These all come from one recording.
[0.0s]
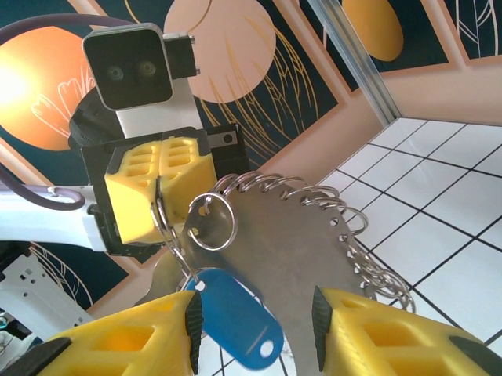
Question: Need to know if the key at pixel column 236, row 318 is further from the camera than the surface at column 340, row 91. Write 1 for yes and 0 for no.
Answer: 0

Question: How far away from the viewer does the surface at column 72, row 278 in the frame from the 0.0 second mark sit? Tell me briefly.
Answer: Looks like 30.8 inches.

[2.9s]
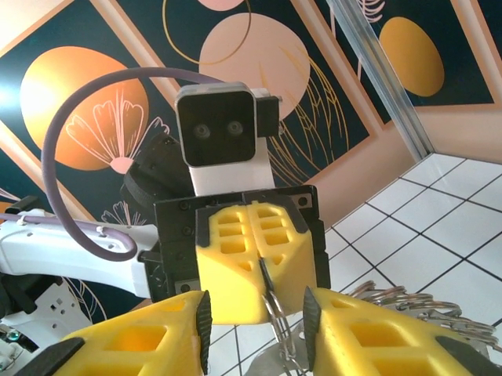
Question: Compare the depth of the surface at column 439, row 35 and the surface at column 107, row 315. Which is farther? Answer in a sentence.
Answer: My answer is the surface at column 107, row 315.

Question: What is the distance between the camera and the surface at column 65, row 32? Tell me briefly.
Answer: Approximately 24.6 inches.

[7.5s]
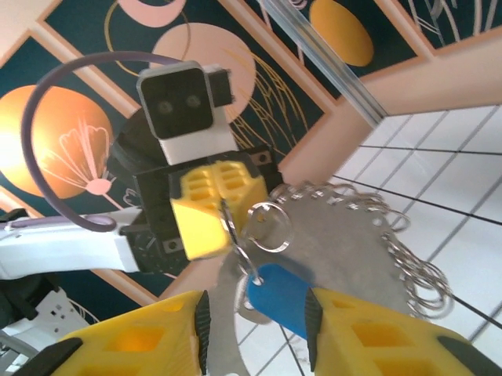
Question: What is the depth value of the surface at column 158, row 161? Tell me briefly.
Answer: Roughly 10.8 inches from the viewpoint.

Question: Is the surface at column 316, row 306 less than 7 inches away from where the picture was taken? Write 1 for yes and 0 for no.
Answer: 1

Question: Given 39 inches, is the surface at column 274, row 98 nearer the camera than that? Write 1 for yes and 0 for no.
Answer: 1

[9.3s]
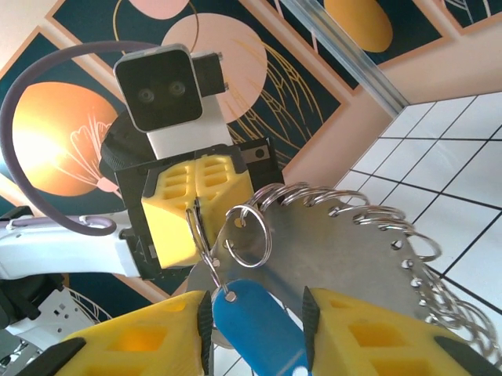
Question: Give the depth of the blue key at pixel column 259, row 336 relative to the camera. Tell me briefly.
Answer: Roughly 4.5 inches from the viewpoint.

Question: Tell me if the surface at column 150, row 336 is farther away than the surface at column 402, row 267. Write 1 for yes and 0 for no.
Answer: 0

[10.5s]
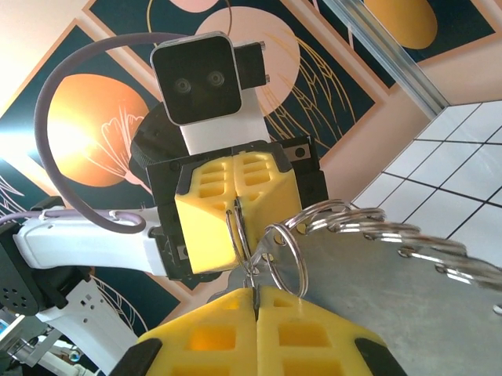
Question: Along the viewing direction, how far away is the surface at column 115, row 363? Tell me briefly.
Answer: Roughly 17.1 inches from the viewpoint.

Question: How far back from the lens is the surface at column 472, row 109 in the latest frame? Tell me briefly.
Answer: Roughly 23.3 inches from the viewpoint.

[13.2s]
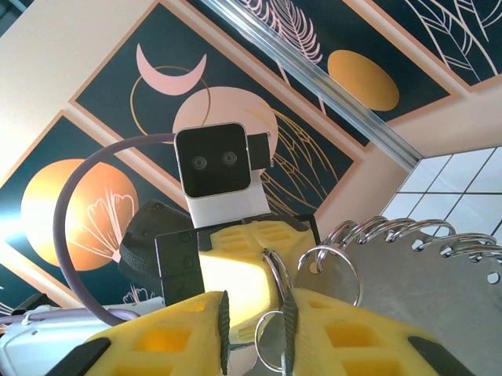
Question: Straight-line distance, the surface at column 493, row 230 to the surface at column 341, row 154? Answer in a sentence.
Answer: My estimate is 15.7 inches.

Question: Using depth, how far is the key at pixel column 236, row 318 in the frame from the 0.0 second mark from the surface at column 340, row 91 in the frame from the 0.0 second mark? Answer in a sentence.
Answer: My estimate is 29.4 inches.

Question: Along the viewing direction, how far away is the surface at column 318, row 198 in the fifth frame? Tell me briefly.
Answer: Looks like 7.5 inches.

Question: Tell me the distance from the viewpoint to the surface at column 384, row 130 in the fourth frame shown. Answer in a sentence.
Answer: Its depth is about 28.6 inches.

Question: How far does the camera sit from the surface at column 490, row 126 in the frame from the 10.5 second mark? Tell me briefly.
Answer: Roughly 20.2 inches.

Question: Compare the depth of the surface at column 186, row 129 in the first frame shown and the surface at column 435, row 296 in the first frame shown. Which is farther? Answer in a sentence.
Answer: The surface at column 435, row 296 in the first frame shown sits farther back.

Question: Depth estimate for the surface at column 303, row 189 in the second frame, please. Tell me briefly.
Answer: Depth: 7.9 inches.

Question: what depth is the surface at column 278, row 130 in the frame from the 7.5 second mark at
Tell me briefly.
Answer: 31.4 inches from the camera.

